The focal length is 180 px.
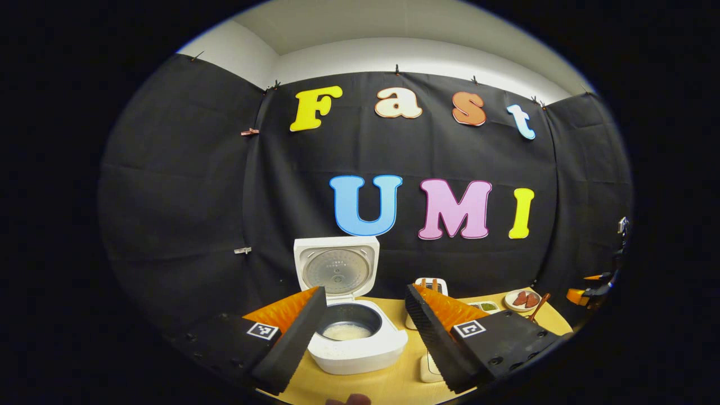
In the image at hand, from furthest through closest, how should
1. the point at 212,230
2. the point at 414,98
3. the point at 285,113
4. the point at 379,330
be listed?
the point at 285,113 > the point at 414,98 > the point at 212,230 > the point at 379,330

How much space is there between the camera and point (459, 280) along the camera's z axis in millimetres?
732

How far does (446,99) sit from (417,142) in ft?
1.112

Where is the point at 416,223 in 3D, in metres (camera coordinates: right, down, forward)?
(0.247, 0.083, 0.780)

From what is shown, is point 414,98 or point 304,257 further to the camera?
point 414,98

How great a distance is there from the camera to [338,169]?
825 millimetres

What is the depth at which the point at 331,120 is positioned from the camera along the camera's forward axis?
81.2 cm

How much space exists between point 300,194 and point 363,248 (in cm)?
52.0

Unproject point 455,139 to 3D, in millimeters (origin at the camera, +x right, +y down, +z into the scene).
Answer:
(439, -357, 707)

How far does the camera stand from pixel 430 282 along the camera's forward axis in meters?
0.558

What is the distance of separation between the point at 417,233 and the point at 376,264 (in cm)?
33.2

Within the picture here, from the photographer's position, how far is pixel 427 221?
30.11 inches

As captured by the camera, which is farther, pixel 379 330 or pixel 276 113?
pixel 276 113

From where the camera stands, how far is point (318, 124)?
821mm

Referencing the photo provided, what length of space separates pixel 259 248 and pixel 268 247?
0.055m

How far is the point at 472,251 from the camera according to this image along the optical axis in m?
0.714

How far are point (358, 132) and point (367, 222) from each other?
0.490 m

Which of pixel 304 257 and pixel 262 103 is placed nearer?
pixel 304 257

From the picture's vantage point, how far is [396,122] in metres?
0.768

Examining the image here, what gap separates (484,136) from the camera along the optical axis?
2.175 ft

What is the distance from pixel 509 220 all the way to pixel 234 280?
57.86 inches

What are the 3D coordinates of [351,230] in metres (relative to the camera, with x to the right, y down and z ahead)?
(-0.048, 0.127, 0.829)

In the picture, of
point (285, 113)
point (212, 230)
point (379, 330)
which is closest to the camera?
point (379, 330)
